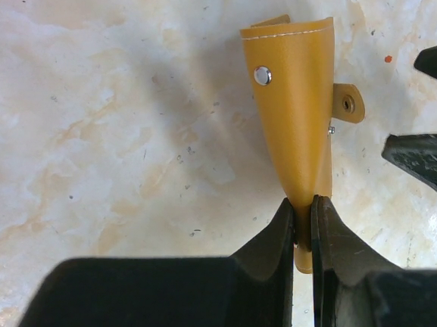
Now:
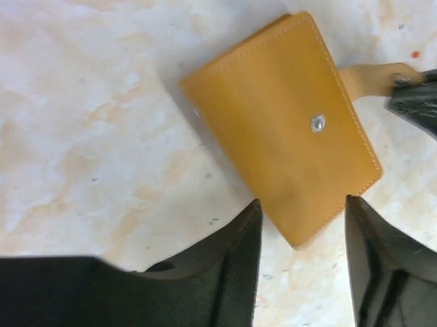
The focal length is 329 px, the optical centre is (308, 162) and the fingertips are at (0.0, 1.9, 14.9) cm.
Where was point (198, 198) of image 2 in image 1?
[178, 210]
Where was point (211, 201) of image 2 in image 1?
[192, 212]
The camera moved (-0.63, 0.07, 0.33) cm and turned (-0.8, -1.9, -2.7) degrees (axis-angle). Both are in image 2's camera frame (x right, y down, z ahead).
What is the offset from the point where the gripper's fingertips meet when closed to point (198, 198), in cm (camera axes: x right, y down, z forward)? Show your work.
Match in image 1: (178, 210)
Lens distortion: small
Without the rotation = (178, 210) rotated by (0.8, 1.9, 2.7) degrees = (189, 199)
Shift in x = 189 - 198 = -9 px, too small to triangulate
Depth ≈ 17.1 cm
Right of the camera = (x - centre x) × depth / focal length = (198 - 308) × 17.1 / 329 = -5.7 cm
Down from the camera = (y - centre y) × depth / focal length = (198 - 162) × 17.1 / 329 = 1.9 cm
Offset = (right, down, depth) - fingertips = (-5.7, 1.9, 17.1) - (0.0, 1.9, 14.9) = (-5.7, 0.0, 2.2) cm
Between the fingers? no
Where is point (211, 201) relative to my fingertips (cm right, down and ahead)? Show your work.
Match in image 1: (192, 212)
Lens distortion: small
Without the rotation = (192, 212) rotated by (0.8, 1.9, 2.7) degrees = (202, 202)
Shift in x = 202 - 211 = -9 px, too small to triangulate
Depth ≈ 17.4 cm
Right of the camera = (x - centre x) × depth / focal length = (211 - 308) × 17.4 / 329 = -5.1 cm
Down from the camera = (y - centre y) × depth / focal length = (201 - 162) × 17.4 / 329 = 2.1 cm
Offset = (right, down, depth) - fingertips = (-5.1, 2.1, 17.4) - (0.0, 1.9, 14.9) = (-5.1, 0.2, 2.5) cm
Between the fingers? no
